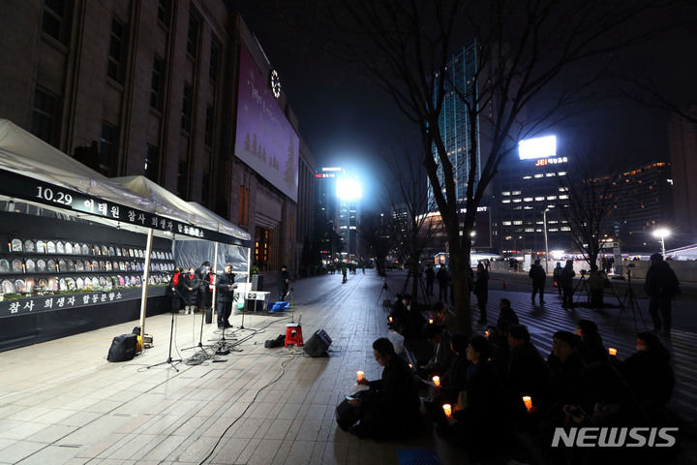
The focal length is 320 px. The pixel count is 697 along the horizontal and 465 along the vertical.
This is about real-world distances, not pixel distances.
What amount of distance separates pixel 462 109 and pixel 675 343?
9.77 meters

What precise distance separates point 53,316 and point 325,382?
7213 mm

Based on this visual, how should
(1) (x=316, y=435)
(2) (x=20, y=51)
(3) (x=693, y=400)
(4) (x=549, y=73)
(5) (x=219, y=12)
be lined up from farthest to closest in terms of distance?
(5) (x=219, y=12) > (2) (x=20, y=51) > (4) (x=549, y=73) > (3) (x=693, y=400) > (1) (x=316, y=435)

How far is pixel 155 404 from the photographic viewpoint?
14.9 feet

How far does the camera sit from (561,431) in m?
3.09

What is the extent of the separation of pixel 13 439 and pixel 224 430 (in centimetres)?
225

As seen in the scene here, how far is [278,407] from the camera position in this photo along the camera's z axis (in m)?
4.49

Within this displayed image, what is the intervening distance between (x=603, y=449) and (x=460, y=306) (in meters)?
3.76

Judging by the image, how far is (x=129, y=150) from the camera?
1395 cm

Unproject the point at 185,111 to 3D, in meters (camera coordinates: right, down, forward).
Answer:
(-10.36, -7.65, 20.12)

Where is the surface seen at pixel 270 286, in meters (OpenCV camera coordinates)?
(-6.87, 4.74, 27.94)

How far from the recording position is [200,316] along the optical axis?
12.4m

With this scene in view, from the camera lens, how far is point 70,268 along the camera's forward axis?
9.06 m

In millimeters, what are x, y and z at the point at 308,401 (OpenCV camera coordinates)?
(-597, 2509, 4707)

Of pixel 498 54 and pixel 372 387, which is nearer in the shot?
pixel 372 387

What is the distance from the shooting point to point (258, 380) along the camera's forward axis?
5.58m

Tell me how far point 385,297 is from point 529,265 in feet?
112

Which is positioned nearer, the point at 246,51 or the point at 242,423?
the point at 242,423

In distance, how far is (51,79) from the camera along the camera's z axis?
34.9 ft

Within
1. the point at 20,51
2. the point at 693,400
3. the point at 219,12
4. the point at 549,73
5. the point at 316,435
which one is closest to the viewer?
the point at 316,435

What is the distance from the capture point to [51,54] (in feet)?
34.9

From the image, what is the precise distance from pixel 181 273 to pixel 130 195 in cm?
699

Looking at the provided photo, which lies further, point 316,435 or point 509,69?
point 509,69
